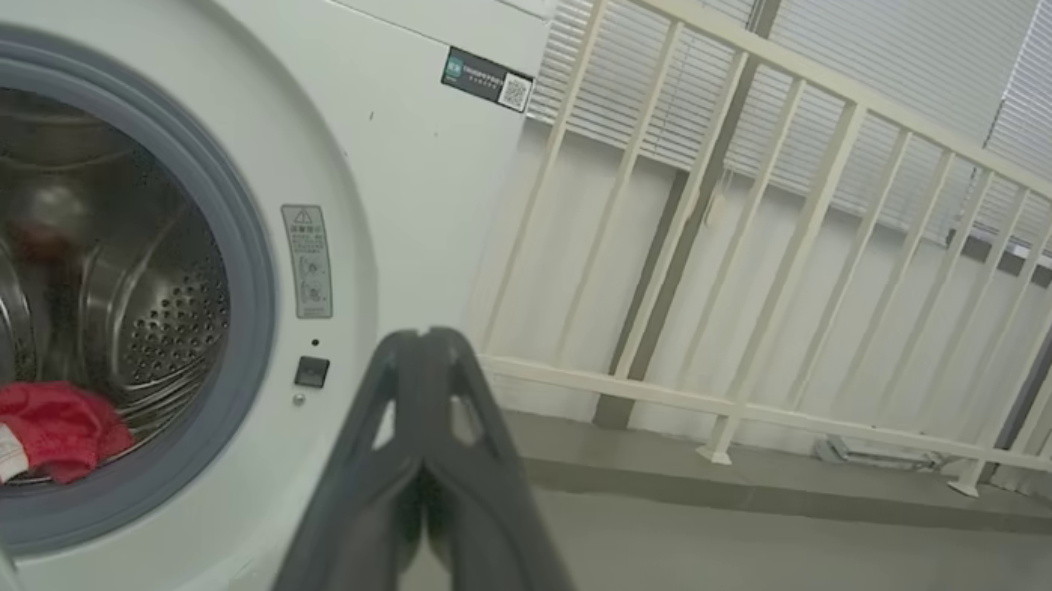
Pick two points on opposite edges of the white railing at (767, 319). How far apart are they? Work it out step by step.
Real size ~ 88.9 cm
Edge pixels: (705, 455), (872, 90)
Size in the image = sqrt((872 - 705)**2 + (455 - 90)**2) = 401 px
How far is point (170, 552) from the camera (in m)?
0.501
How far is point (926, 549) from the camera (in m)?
1.799
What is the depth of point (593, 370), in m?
1.677
